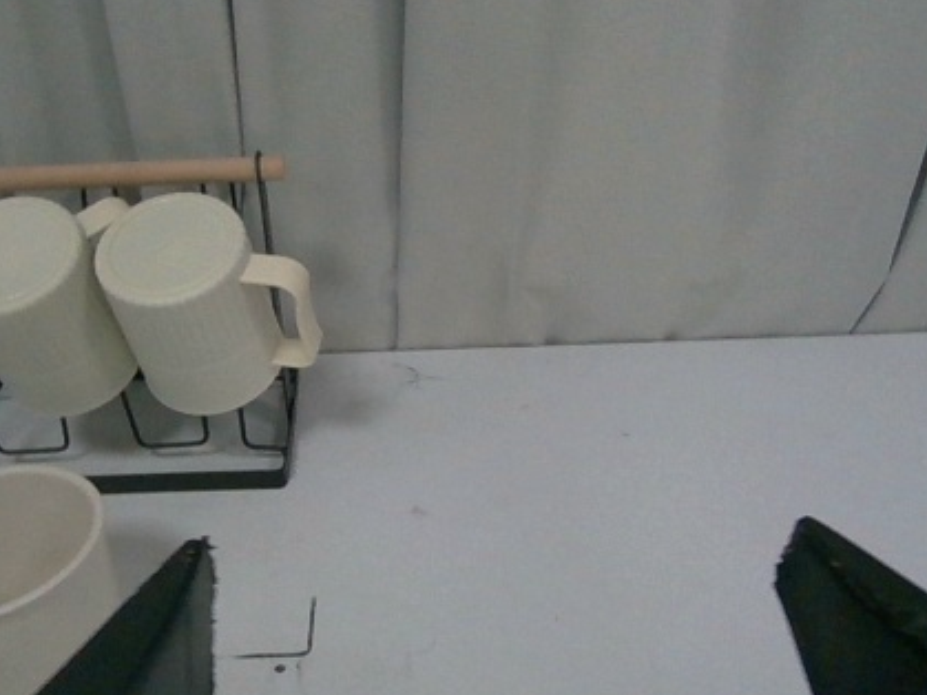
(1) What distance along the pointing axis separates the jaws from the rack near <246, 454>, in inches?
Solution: 13.7 in
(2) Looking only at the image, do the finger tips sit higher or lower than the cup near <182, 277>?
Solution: lower
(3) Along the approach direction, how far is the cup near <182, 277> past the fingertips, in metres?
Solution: 0.298 m
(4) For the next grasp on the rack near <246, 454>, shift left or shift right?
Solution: left
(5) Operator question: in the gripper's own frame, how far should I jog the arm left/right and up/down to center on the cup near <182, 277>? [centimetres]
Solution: 10.5 cm left, 10.8 cm down
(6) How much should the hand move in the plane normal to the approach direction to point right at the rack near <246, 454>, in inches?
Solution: 3.7 in left, 9.8 in down
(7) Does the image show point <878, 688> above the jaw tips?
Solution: no
